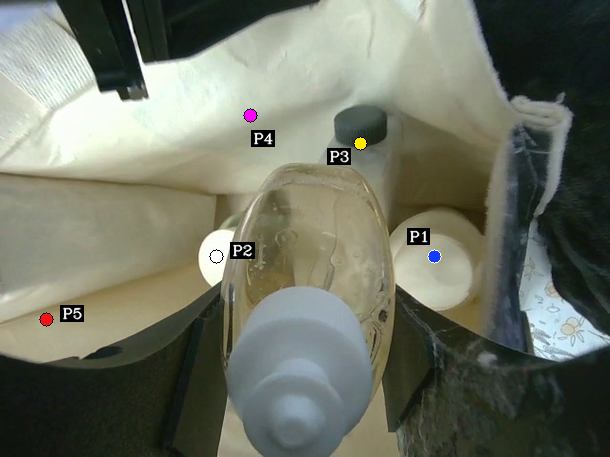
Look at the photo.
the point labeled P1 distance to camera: 21.5 centimetres.
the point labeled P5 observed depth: 25.5 centimetres.
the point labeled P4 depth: 23.4 centimetres.
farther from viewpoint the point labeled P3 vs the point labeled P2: The point labeled P2.
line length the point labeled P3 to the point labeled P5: 24.4 centimetres.
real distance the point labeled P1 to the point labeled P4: 14.1 centimetres.
